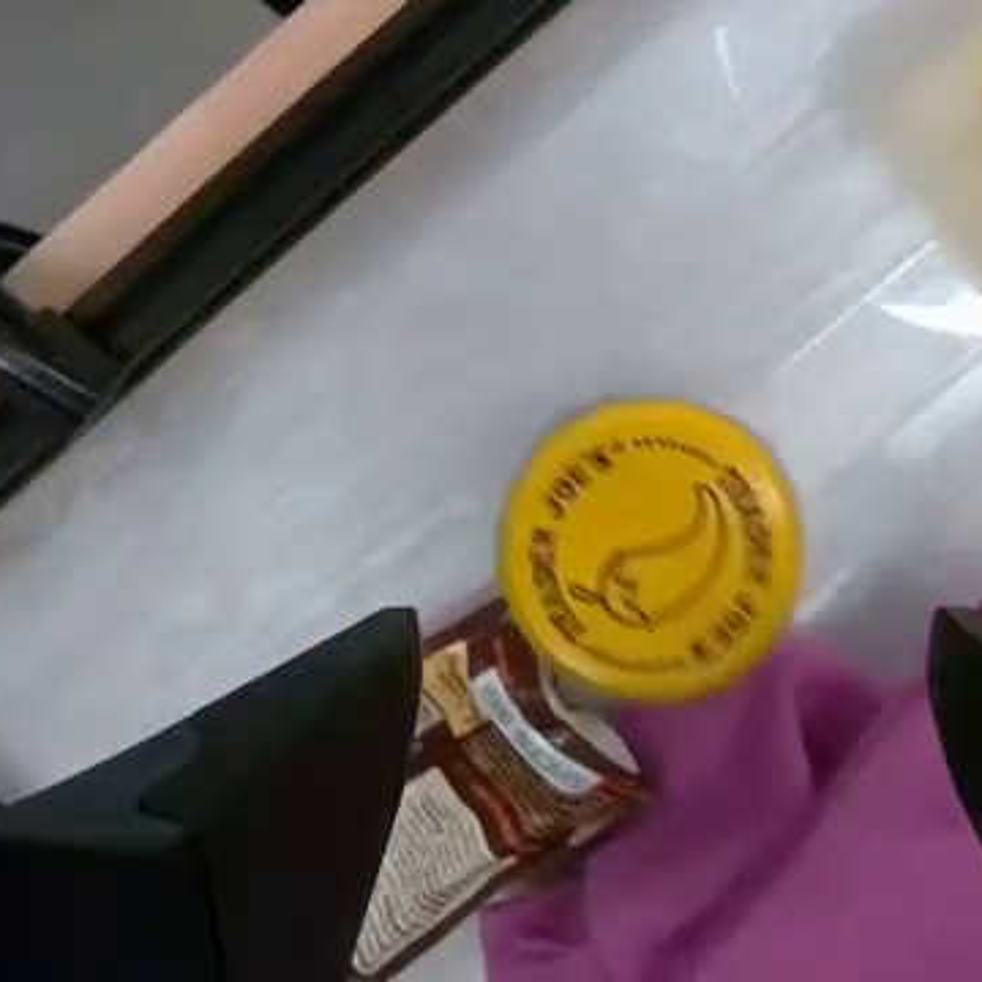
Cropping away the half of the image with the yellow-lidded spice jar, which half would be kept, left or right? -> left
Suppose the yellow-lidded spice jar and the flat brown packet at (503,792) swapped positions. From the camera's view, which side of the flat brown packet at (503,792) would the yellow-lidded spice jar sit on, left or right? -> left
